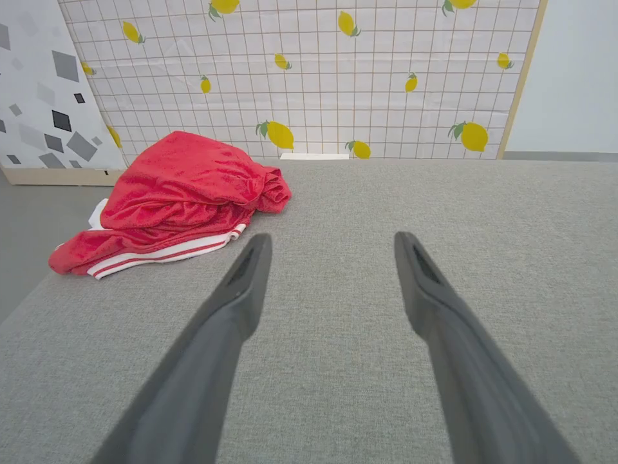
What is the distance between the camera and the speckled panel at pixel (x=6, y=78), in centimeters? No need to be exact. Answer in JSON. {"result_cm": 96}
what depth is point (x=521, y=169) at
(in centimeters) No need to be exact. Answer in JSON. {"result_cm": 42}
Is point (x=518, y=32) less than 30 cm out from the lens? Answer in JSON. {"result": false}
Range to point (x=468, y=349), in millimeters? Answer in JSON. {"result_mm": 64}
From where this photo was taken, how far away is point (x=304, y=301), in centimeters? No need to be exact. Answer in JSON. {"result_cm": 26}
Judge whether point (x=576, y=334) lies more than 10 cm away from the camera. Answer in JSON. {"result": true}
